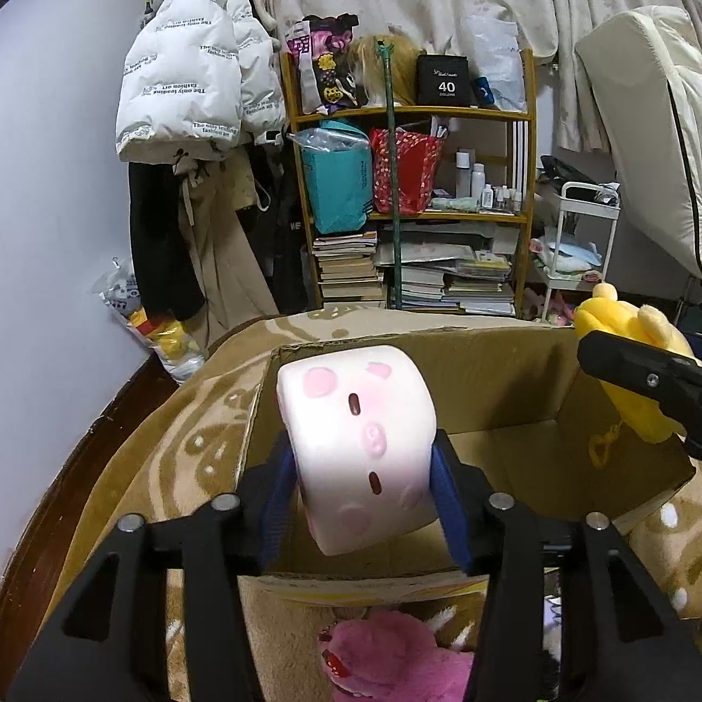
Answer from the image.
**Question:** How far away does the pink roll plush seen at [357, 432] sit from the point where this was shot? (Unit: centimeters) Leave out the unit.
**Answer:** 10.0

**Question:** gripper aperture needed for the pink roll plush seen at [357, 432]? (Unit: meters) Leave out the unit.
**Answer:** 0.047

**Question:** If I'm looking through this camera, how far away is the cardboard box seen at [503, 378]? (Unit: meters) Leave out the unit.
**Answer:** 0.238

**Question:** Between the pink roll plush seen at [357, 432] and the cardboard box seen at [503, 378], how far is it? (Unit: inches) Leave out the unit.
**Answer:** 6.9

